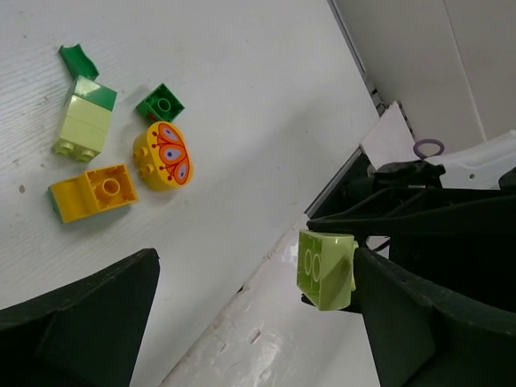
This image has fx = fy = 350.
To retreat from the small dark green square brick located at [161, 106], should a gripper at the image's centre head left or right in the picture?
right
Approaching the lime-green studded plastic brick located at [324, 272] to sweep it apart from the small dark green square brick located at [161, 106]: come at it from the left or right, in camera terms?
left
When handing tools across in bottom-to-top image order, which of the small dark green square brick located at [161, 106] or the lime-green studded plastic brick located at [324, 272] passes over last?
the small dark green square brick
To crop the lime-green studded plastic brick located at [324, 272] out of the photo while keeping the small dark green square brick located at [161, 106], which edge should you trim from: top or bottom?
bottom
